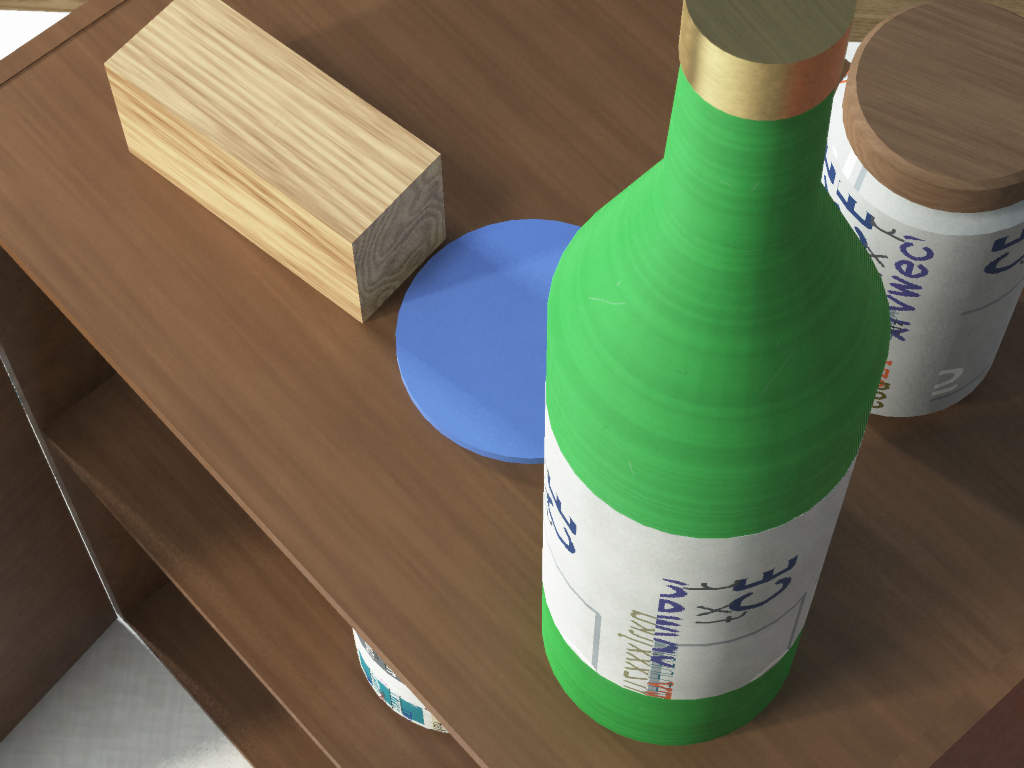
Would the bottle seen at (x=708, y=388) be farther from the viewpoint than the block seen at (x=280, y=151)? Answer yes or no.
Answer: no
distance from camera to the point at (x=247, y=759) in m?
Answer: 1.077 metres
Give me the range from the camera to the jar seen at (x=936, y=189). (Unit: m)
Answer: 0.565 metres
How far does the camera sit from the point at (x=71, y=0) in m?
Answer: 2.447 metres
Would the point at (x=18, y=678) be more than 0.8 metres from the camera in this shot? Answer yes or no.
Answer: yes
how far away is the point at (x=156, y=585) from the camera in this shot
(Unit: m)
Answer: 1.111 metres
